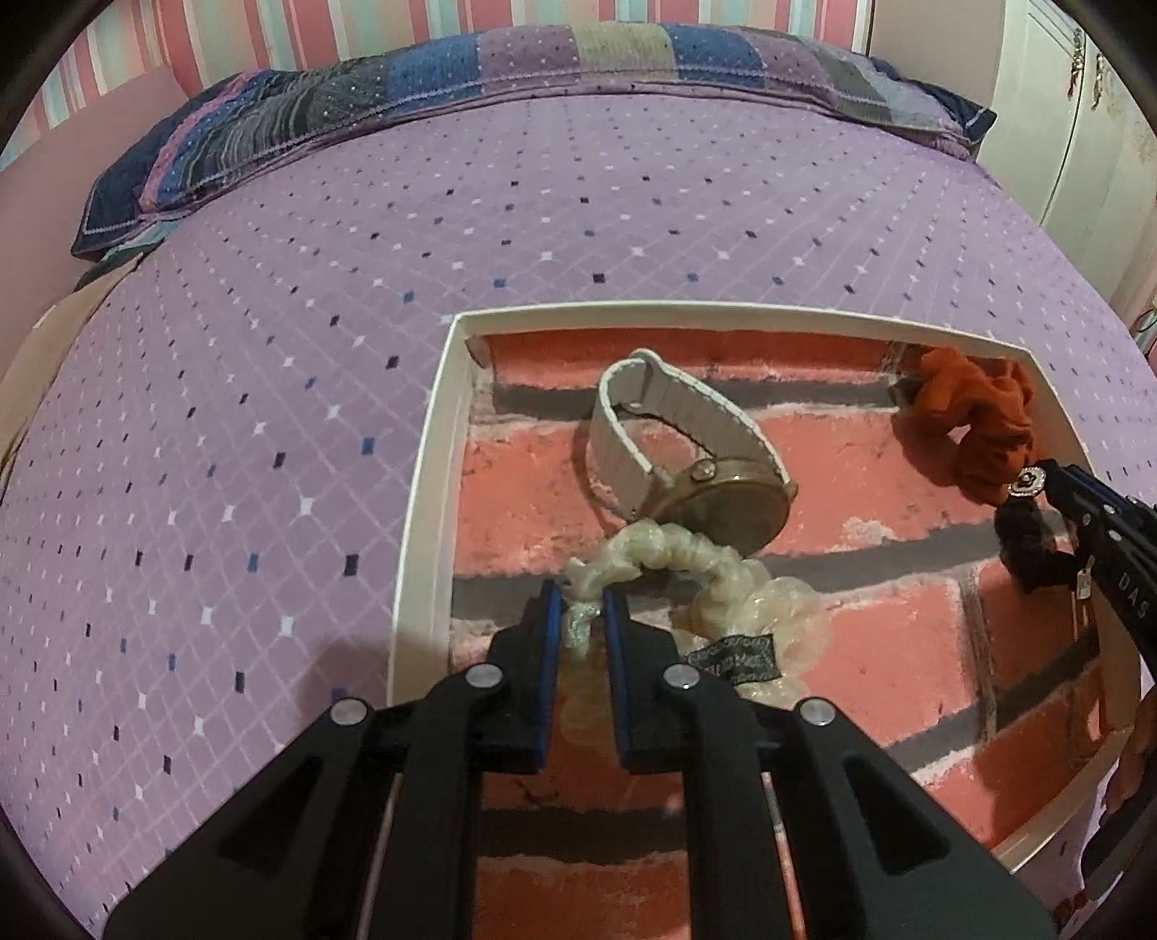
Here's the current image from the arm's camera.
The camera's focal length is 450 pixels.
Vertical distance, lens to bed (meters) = 0.14
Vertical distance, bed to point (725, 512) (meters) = 0.03
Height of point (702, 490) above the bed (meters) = 0.04
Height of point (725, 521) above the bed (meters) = 0.03
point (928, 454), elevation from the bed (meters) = 0.00
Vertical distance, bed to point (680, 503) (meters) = 0.04
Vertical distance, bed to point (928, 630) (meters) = 0.00
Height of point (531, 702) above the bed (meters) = 0.06
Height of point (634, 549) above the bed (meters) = 0.03
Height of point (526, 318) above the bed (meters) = 0.03
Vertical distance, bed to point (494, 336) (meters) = 0.02
